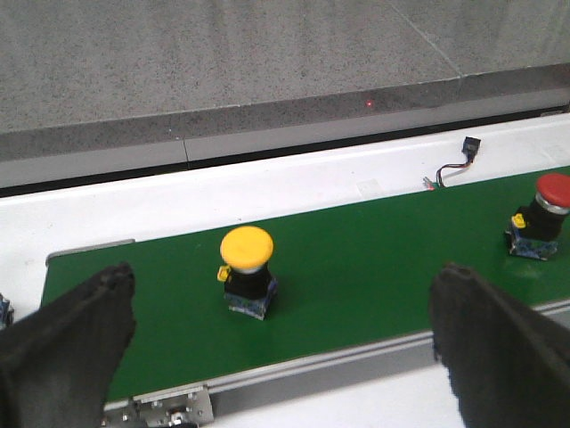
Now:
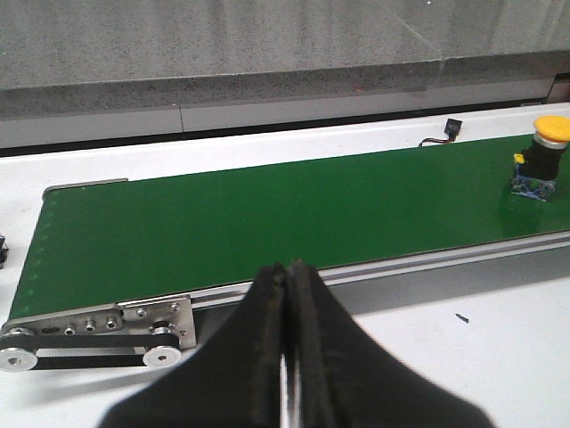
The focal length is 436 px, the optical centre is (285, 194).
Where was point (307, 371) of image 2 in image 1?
on the gripper
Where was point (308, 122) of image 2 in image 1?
[318, 144]
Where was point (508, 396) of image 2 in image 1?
out of view
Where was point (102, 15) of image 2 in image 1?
[96, 31]
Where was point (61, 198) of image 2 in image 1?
[65, 266]
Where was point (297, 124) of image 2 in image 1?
[307, 147]
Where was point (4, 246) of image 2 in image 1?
[10, 309]
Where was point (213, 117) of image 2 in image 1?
[218, 145]
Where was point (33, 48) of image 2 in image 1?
[25, 78]
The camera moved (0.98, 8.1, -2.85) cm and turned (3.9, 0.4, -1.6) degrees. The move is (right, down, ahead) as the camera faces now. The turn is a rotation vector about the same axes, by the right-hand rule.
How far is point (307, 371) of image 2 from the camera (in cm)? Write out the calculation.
In image 1: it moves with the camera, so can't triangulate
Depth ≈ 6.8 cm
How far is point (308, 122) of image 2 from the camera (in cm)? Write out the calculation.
In image 1: (318, 144)
Lens distortion: small
Without the rotation = (318, 144) rotated by (-3.9, -0.4, 1.6) degrees = (316, 175)
Parallax in y = 175 − 122 = 53 px
Pixels from centre = 175 − 194 = -19 px
Depth = (focal length × move down − pixels from centre × move ahead) ÷ parallax = (436 × 8.1 − (-19) × (-2.85)) ÷ 53 = (3531.6 − 54.15) ÷ 53 = 3477.45 ÷ 53 = 65.6 cm
